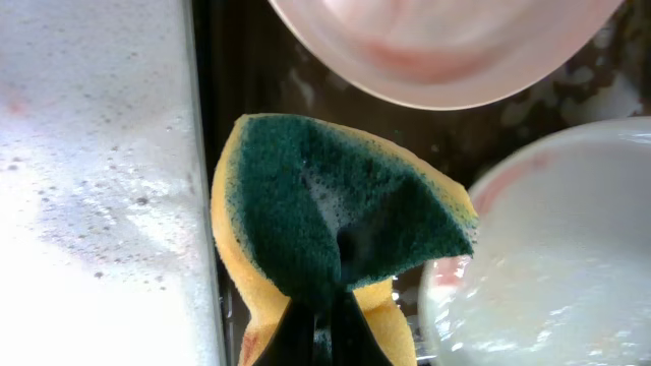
the green-and-yellow sponge at column 326, row 220 vs the spot at column 281, row 101 farther ... The spot at column 281, row 101.
nearer item, the spot at column 440, row 139 vs the spot at column 42, row 200 ... The spot at column 42, row 200.
distance the spot at column 556, row 155 to the green-and-yellow sponge at column 326, row 220 ... 6 in.
the spot at column 255, row 242 range from camera ... 3 in.
the spot at column 255, row 242 distance from the spot at column 299, row 334 ... 1 in.
Distance (the spot at column 106, row 55, the spot at column 281, row 101) ... 3 in.
the spot at column 556, row 155 or the spot at column 299, row 334 in front ... The spot at column 299, row 334.
